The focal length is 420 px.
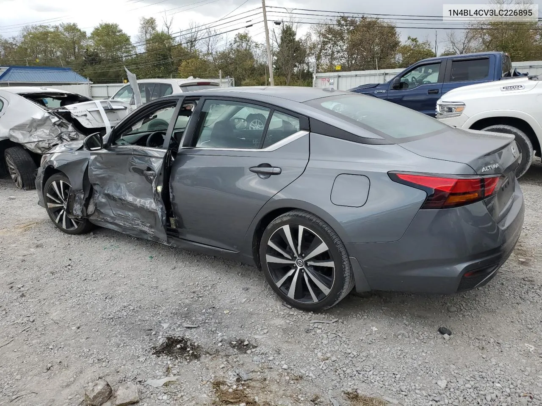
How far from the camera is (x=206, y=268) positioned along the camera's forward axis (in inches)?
152

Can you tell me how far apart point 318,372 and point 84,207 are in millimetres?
3131

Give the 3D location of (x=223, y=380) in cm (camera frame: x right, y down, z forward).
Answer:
(-27, 102, 238)

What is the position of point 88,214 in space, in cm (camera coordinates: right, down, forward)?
(-193, 12, 441)

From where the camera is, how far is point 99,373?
2.46m

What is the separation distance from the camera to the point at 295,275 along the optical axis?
2955 mm

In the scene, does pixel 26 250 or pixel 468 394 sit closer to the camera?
pixel 468 394

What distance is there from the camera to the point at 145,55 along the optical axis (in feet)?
199

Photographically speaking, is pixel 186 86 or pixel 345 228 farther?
pixel 186 86

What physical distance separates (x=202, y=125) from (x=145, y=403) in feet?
6.99

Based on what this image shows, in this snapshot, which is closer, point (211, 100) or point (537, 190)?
point (211, 100)

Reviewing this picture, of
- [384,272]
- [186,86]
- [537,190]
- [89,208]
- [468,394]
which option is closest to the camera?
[468,394]

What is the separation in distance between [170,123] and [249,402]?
2.36 meters

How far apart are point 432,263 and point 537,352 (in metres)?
0.85

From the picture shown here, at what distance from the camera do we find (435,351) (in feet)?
8.39

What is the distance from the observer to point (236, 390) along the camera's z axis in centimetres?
230

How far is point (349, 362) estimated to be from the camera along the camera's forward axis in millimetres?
2500

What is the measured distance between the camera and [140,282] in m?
3.63

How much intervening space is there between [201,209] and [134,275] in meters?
1.00

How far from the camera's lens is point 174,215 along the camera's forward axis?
3.62m

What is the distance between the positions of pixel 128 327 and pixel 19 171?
5.48 metres

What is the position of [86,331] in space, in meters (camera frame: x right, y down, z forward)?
(-1.28, 0.90, 2.90)

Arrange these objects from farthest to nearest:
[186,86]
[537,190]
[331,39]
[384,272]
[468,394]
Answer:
[331,39], [186,86], [537,190], [384,272], [468,394]
